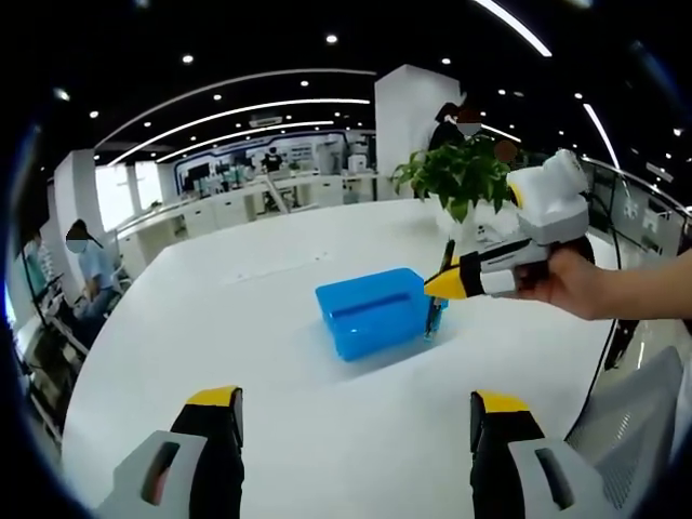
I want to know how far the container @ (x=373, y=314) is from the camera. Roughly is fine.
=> 15 inches
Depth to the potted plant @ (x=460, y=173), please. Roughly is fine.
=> 20 inches
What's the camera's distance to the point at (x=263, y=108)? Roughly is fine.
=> 144 inches
